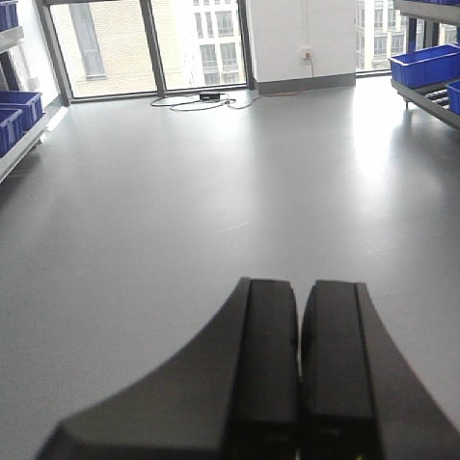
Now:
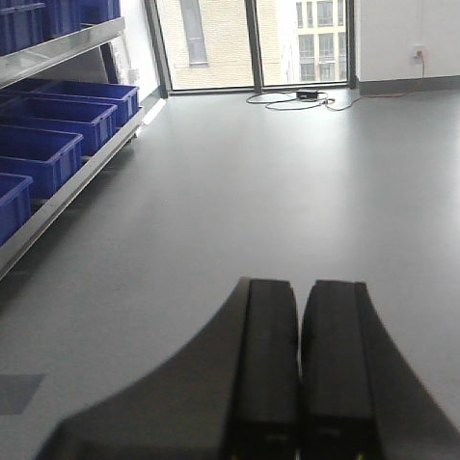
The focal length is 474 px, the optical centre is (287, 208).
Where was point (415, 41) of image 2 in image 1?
[303, 45]
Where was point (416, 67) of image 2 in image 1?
[305, 67]
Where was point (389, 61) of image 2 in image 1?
[277, 61]
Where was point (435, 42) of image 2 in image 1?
[318, 43]
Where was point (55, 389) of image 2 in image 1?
out of view
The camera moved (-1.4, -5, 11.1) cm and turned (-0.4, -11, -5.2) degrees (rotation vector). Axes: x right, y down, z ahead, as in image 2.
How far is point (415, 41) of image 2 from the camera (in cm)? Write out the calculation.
Same point in image 1: (303, 45)
Lens distortion: small
With the camera's turn undone = (303, 45) rotated by (0.4, 11, 5.2) degrees = (411, 43)
Parallax in x = 411 - 415 = -4 px, too small to triangulate
Depth by eye: about 352.4 cm
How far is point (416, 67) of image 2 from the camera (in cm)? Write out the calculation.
Same point in image 1: (305, 67)
Lens distortion: small
With the camera's turn undone = (305, 67) rotated by (0.4, 11, 5.2) degrees = (411, 66)
Parallax in x = 411 - 416 = -5 px, too small to triangulate
Depth by eye: about 359.1 cm
